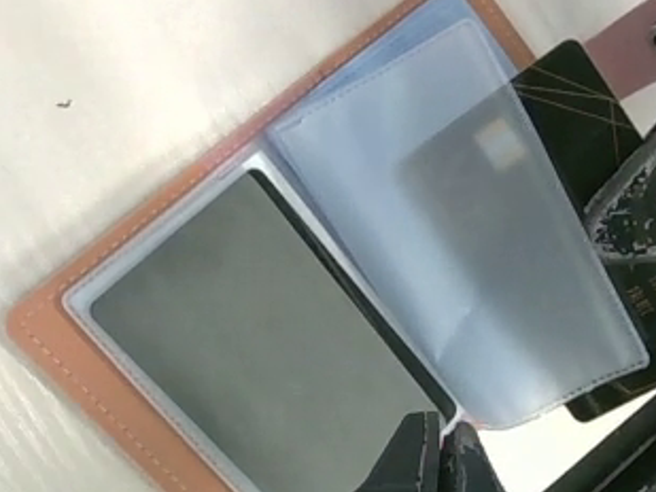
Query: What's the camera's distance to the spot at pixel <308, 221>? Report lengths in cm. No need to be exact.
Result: 22 centimeters, roughly.
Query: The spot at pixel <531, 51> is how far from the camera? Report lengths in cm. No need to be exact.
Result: Approximately 25 centimeters.
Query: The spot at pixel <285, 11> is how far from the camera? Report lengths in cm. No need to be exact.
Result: It's roughly 23 centimeters from the lens.
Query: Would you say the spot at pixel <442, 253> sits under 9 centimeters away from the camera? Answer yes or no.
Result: No.
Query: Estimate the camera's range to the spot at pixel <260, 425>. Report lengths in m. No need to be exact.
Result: 0.20 meters.
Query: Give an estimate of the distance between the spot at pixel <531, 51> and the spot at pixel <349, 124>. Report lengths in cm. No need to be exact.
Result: Best guess: 7 centimeters.
